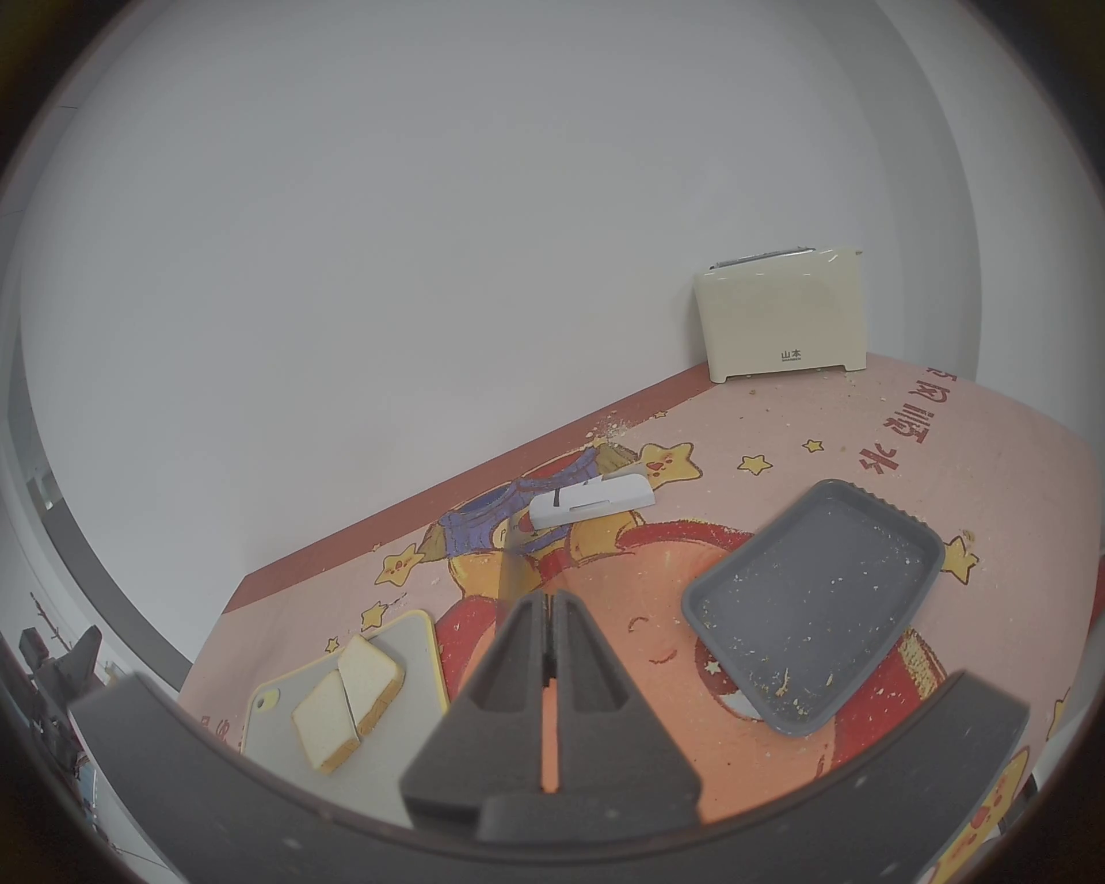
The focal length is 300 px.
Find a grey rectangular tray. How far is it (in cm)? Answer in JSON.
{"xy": [810, 605], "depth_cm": 11.6}
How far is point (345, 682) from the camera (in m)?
0.167
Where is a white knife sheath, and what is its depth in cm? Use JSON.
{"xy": [592, 500], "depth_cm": 26.1}
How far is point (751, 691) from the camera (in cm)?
10.0
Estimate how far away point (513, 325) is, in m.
0.385
